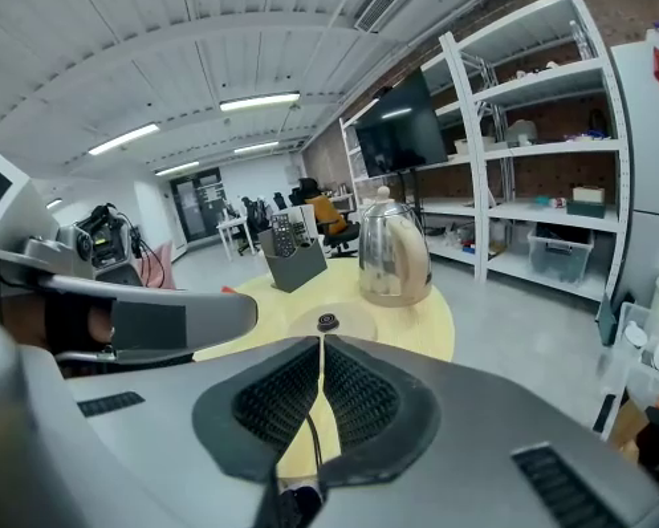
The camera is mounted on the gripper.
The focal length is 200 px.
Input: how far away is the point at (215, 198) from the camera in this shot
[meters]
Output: 4.88 meters
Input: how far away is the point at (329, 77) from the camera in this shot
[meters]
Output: 2.53 meters
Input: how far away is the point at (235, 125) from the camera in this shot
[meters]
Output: 3.50 meters
